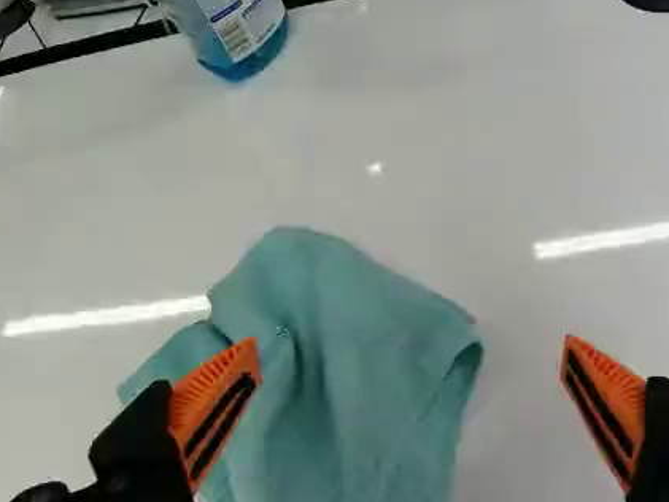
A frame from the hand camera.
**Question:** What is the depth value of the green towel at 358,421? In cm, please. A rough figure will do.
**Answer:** 23 cm

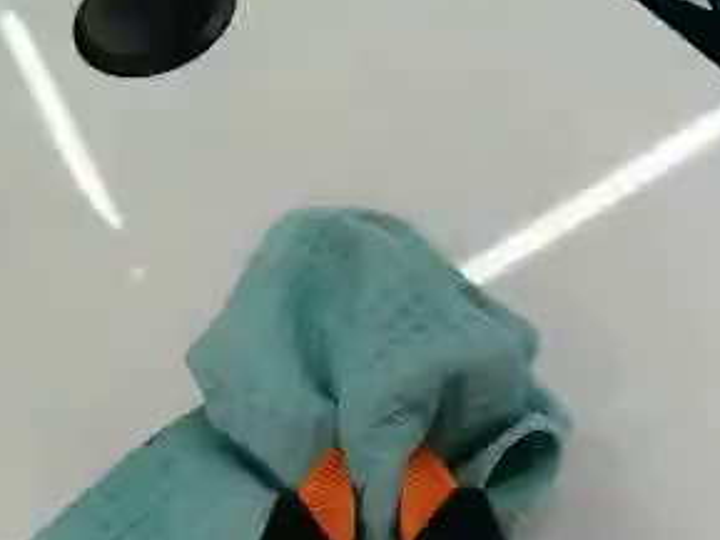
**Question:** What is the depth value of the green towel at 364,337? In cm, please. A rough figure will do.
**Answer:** 15 cm

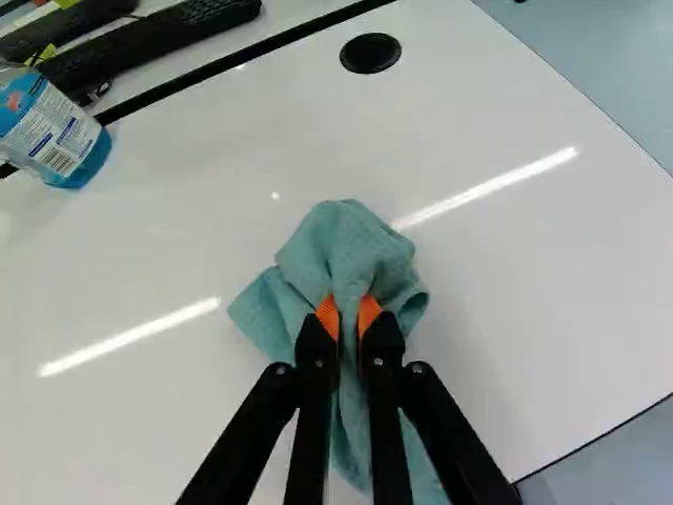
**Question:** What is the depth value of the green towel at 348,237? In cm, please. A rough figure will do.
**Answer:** 17 cm

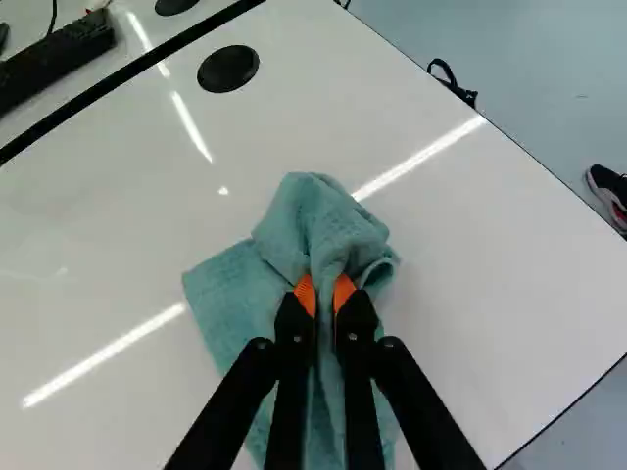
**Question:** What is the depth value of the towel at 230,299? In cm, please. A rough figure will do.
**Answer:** 20 cm

